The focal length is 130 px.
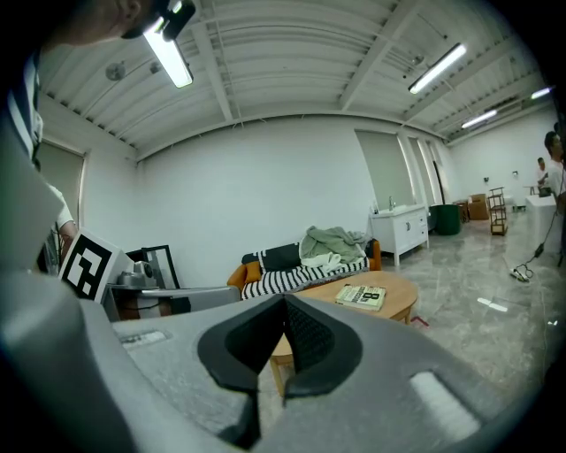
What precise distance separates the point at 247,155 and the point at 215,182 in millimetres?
611

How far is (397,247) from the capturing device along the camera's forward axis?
61.49 inches

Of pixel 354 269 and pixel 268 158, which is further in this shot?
pixel 268 158

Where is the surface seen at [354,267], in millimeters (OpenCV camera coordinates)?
(731, 410, 1272)

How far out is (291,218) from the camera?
187.1 centimetres

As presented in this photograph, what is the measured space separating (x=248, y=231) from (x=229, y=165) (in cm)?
101.2

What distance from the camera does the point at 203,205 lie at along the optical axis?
1.75 metres

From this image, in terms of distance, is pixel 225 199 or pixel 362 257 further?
pixel 225 199

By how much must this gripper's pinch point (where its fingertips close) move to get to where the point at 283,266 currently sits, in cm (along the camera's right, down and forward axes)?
(0.7, 45.7, 162.5)

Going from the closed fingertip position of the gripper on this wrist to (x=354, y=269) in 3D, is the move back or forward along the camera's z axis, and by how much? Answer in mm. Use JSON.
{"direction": "forward", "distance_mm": 1155}

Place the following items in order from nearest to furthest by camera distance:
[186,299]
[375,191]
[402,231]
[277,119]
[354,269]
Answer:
[186,299]
[354,269]
[402,231]
[277,119]
[375,191]

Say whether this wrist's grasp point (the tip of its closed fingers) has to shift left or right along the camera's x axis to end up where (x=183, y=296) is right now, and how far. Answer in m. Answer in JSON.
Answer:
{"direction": "left", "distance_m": 0.080}

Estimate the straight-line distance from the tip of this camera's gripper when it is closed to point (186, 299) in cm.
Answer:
7.9

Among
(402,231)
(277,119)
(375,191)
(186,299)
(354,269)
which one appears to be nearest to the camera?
(186,299)

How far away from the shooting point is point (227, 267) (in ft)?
5.85

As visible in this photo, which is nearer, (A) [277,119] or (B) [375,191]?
(A) [277,119]

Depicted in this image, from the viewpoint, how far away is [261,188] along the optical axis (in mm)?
1827

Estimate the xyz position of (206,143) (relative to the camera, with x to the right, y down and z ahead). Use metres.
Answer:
(-1.204, -1.319, 1.743)

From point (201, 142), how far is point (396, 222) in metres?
3.17

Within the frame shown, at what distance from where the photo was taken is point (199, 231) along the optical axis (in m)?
1.75

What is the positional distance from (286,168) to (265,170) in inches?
12.16

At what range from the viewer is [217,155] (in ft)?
5.78

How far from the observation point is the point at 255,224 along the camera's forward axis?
181.9cm

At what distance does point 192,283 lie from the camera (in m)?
1.74

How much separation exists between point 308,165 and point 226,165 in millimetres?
1202

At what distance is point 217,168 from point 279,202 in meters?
1.04

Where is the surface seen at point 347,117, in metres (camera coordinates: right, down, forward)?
(1.232, -2.146, 2.033)
